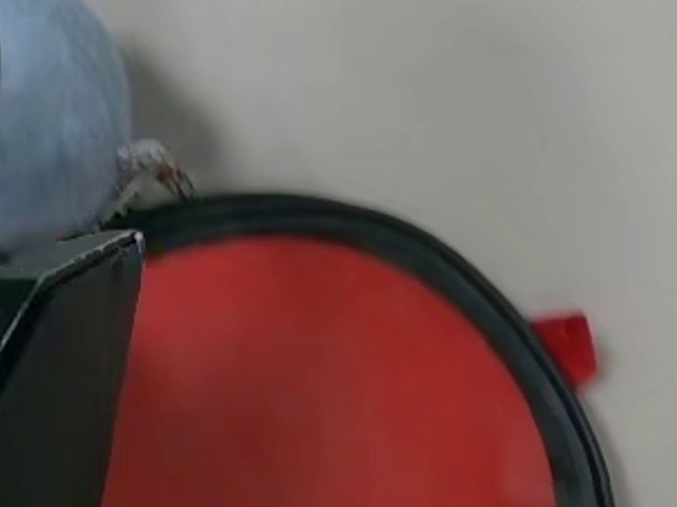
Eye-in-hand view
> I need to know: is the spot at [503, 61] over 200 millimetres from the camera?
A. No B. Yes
B. Yes
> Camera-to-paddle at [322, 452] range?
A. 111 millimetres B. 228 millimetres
B. 228 millimetres
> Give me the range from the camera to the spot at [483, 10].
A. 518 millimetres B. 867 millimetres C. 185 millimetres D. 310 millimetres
D. 310 millimetres
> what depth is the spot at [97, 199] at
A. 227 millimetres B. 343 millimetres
A. 227 millimetres
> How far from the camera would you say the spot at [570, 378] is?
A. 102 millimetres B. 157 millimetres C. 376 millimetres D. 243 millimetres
D. 243 millimetres
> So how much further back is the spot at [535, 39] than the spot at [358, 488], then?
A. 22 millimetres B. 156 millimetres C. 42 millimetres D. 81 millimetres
D. 81 millimetres
